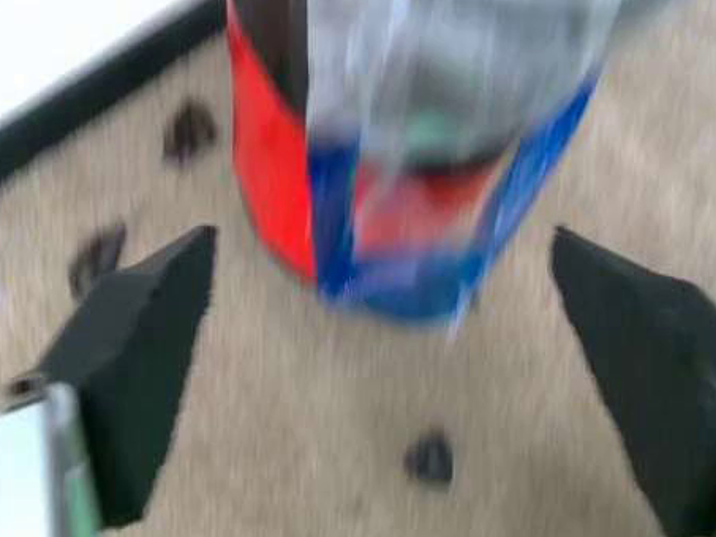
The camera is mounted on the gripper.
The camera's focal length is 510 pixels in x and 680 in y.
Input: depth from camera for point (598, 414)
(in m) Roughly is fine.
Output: The camera is 0.48 meters from point (598, 414).
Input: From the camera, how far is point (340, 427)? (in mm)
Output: Looks like 447 millimeters.
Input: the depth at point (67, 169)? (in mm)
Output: Point (67, 169) sits about 511 millimeters away.
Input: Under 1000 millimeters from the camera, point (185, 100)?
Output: yes
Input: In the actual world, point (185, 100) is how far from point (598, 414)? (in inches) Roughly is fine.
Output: It comes to 19 inches.
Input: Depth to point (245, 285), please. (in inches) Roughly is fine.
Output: 19 inches, roughly.
